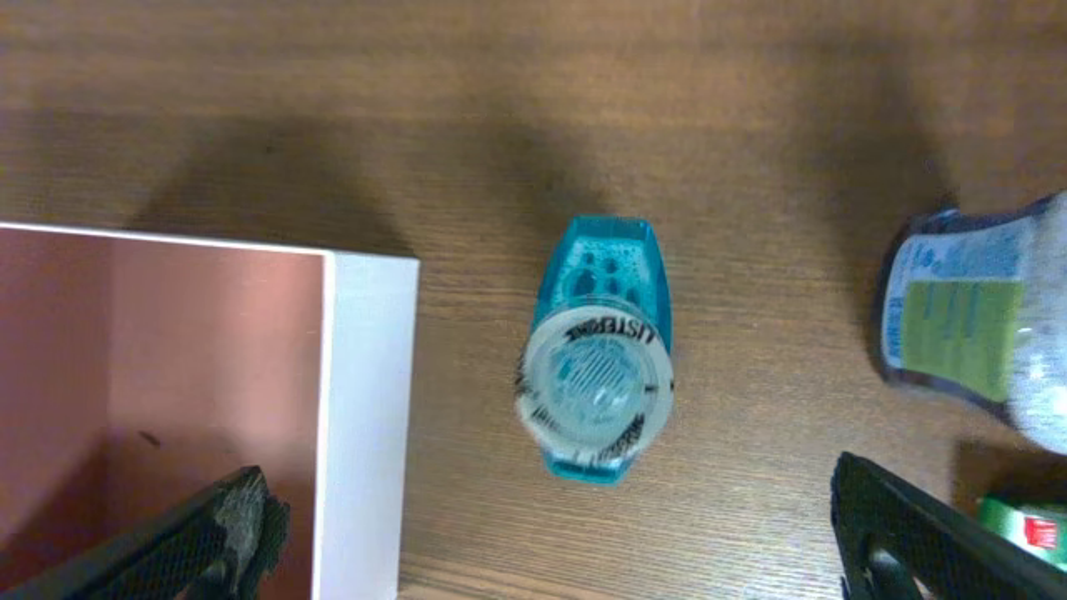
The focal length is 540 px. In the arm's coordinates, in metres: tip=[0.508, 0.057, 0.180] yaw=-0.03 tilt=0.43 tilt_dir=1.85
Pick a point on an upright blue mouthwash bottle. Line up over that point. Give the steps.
Upright blue mouthwash bottle: at (596, 367)
Spot straight below the gripper: (581, 361)
Gap right in the picture ≈ 0.012 m
Gap up in the picture ≈ 0.021 m
Picture right, in the arm's axes = (cos(yaw), sin(yaw)) = (cos(-0.03), sin(-0.03)) = (1.000, -0.030)
Picture up, in the arm's axes = (-sin(yaw), cos(yaw)) = (0.030, 1.000)
Move = gap right * picture right + gap up * picture up = 0.012 * (1.000, -0.030) + 0.021 * (0.030, 1.000) = (0.013, 0.021) m
Target = tip + move = (0.508, 0.057) + (0.013, 0.021) = (0.521, 0.078) m
Distance to move = sqrt(0.013^2 + 0.021^2) = 0.025 m
Lined up to begin with (within 0.02 m)? 0.025 >= 0.02, so no
